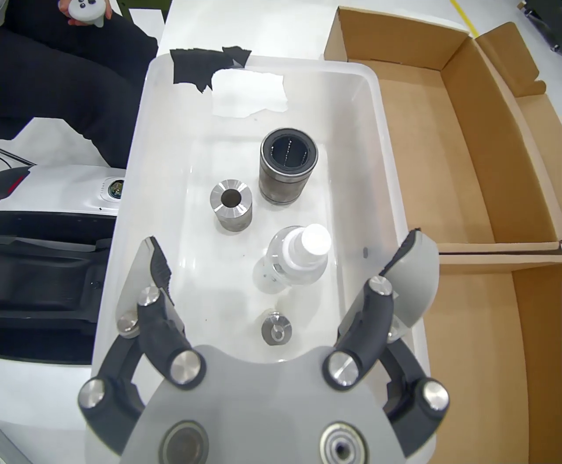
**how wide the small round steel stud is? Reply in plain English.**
Just about 24 mm.

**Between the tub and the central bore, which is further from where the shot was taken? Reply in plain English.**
The central bore sits farther back.

